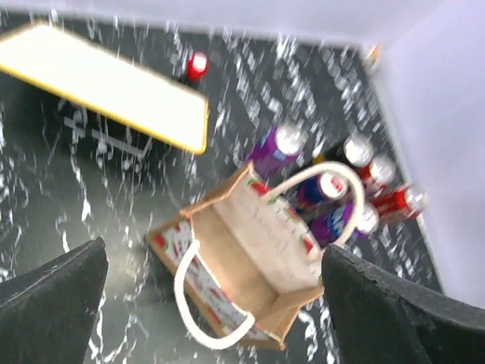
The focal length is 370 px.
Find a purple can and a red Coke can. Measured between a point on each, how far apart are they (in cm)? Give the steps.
Purple can: pixel (277, 150), depth ≈ 58.7 cm
Red Coke can: pixel (402, 204), depth ≈ 67.0 cm
Offset across the image ≈ 26.0 cm
Depth offset = 67.0 − 58.7 = 8.3 cm
Straight-line distance = √(offset across the image² + depth offset²) = √(26.0² + 8.3²) = 27.3 cm
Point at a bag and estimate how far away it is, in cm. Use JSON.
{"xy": [249, 255], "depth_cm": 62.9}
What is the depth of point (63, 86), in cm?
45.2
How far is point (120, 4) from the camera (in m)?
0.653
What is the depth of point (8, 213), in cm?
50.5
